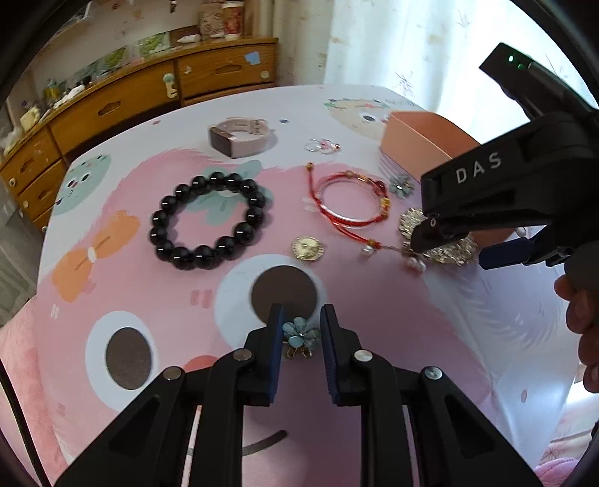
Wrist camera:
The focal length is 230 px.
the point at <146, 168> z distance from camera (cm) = 19.8
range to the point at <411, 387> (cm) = 6.2
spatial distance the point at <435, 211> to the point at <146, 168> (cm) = 26.3
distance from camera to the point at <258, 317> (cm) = 13.0
